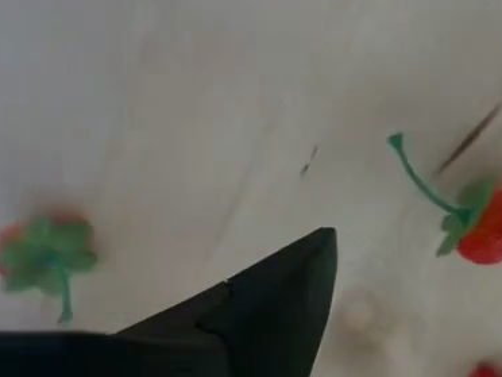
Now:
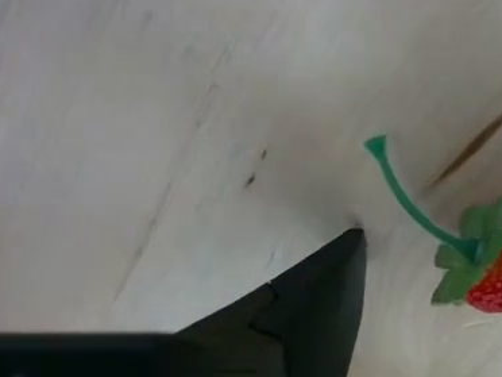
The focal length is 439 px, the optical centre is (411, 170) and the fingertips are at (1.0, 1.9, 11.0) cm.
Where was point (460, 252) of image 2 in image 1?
[459, 217]
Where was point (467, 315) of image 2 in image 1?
[463, 265]
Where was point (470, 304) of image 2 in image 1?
[464, 257]
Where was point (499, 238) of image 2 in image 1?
[486, 205]
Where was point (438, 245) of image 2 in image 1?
[444, 215]
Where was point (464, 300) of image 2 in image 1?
[460, 253]
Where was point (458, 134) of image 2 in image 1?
[456, 131]
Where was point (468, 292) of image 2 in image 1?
[462, 247]
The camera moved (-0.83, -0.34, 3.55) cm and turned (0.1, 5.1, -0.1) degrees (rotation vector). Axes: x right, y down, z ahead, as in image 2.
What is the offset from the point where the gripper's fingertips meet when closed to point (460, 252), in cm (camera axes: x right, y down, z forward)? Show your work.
Match in image 1: (459, 217)
Lens distortion: small
Without the rotation = (459, 217) rotated by (-0.1, -5.1, 0.1) degrees = (420, 218)
Shift in x = 420 - 460 = -40 px
Pixels from centre = 420 - 411 = 9 px
Depth = (focal length * move right - pixels from centre * move ahead) / shift = (439 * (-0.83) - 9 * 3.55) / (-40) = (-364.37 - 31.95) / (-40) = -396.32 / (-40) = 9.9 cm
Right of the camera = (x - centre x) * depth / focal length = (460 - 411) * 9.9 / 439 = 1.1 cm
Down from the camera = (y - centre y) * depth / focal length = (252 - 170) * 9.9 / 439 = 1.8 cm
From the fingertips = (right, down, depth) - fingertips = (1.1, 1.8, 9.9) - (1.0, 1.9, 11.0) = (0.1, -0.1, -1.1) cm
Between the fingers? yes
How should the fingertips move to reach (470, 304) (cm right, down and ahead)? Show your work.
Match in image 1: (464, 257)
Lens distortion: small
Without the rotation = (464, 257) rotated by (-0.1, -5.1, 0.1) degrees = (425, 257)
Shift in y = 257 - 304 = -47 px
Pixels from centre = 257 - 170 = 87 px
Depth = (focal length * move down - pixels from centre * move ahead) / shift = (439 * (-0.34) - 87 * 3.55) / (-47) = (-149.26 - 308.85) / (-47) = -458.11 / (-47) = 9.7 cm
Right of the camera = (x - centre x) * depth / focal length = (470 - 411) * 9.7 / 439 = 1.3 cm
Down from the camera = (y - centre y) * depth / focal length = (304 - 170) * 9.7 / 439 = 3.0 cm
From the fingertips = (right, down, depth) - fingertips = (1.3, 3.0, 9.7) - (1.0, 1.9, 11.0) = (0.3, 1.1, -1.3) cm
Between the fingers? yes
